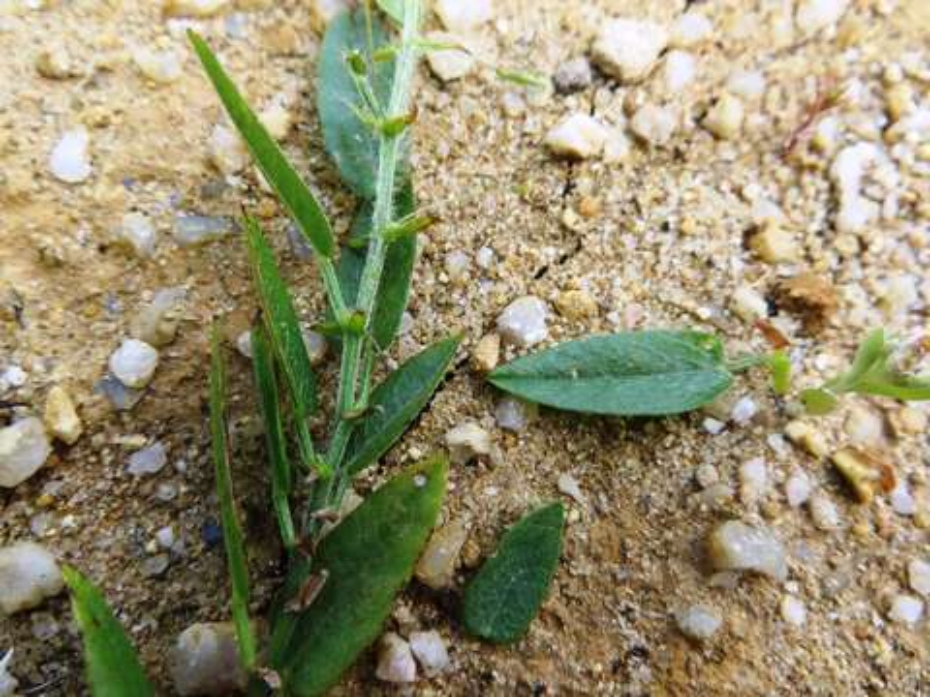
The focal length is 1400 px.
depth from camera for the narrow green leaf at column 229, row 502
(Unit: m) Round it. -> 0.11
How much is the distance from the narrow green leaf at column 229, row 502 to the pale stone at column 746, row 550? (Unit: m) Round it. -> 0.05
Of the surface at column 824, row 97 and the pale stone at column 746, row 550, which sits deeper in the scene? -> surface at column 824, row 97
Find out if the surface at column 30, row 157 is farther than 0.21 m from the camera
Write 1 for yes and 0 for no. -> 0
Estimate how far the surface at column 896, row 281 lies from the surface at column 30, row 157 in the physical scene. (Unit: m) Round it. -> 0.08
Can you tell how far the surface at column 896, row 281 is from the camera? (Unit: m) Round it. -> 0.14
